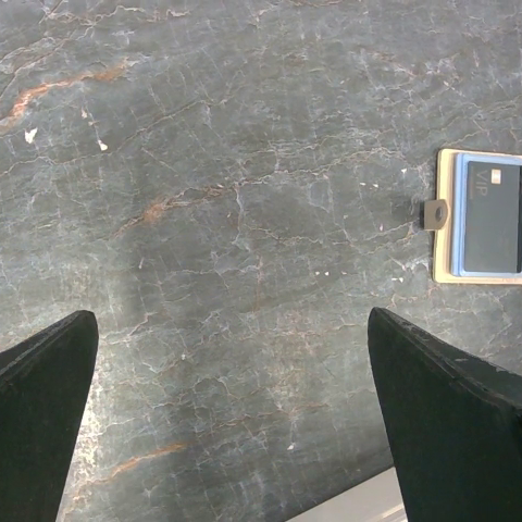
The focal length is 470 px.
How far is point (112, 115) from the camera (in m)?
0.325
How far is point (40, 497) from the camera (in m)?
0.106
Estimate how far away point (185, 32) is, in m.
0.333
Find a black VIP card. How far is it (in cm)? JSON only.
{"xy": [493, 223], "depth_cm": 36.8}
